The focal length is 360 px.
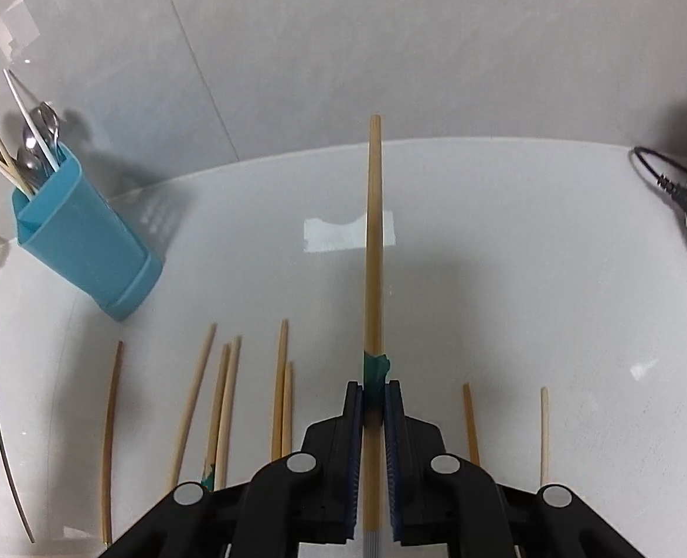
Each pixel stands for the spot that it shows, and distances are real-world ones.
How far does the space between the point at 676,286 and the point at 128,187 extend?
62.2 cm

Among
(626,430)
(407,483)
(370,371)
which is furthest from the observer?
(626,430)

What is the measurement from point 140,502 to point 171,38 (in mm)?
388

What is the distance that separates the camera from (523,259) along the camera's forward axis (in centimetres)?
26.9

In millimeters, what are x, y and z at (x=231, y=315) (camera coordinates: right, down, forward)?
(-92, 29, 286)

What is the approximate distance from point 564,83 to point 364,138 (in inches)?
8.51

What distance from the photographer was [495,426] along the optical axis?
21.0cm

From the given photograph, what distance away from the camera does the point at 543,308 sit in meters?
0.246

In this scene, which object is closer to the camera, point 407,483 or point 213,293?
point 407,483

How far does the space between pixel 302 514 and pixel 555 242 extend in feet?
0.966

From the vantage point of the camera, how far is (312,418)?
0.768ft

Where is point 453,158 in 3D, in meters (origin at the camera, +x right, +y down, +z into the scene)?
(0.108, -0.122, 0.336)

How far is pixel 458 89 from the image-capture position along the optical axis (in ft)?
0.973

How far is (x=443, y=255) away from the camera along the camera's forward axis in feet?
0.929

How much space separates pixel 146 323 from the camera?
0.298 meters

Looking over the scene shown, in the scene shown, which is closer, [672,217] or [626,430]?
[626,430]

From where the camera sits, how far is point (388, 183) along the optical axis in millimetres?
331

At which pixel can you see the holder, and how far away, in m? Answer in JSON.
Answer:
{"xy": [80, 251], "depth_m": 0.236}
